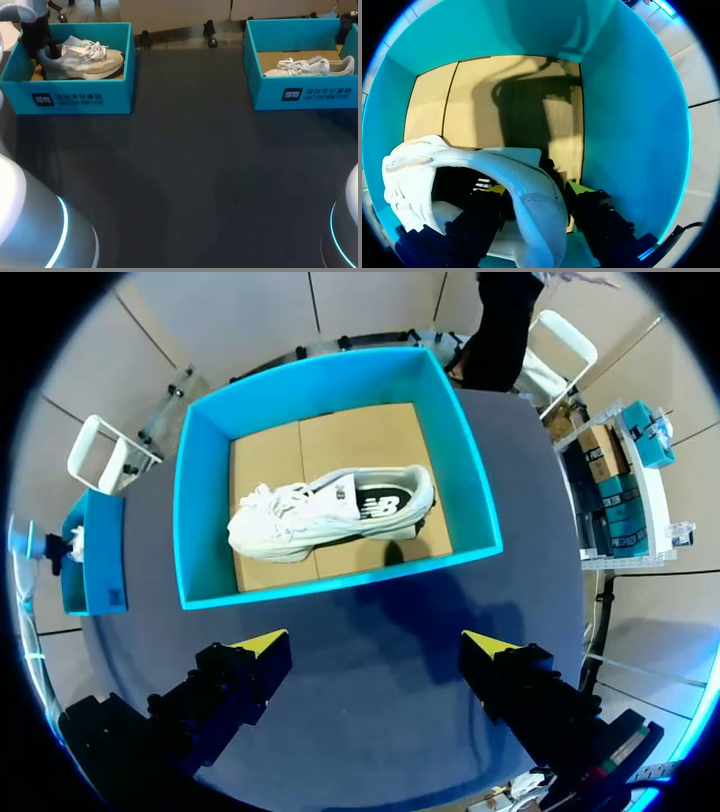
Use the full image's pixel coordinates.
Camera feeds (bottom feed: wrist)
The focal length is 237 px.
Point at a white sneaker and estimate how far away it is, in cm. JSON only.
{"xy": [327, 515], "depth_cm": 25.0}
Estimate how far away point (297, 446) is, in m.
0.364
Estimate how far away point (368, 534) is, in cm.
31.5
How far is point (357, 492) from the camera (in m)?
0.320
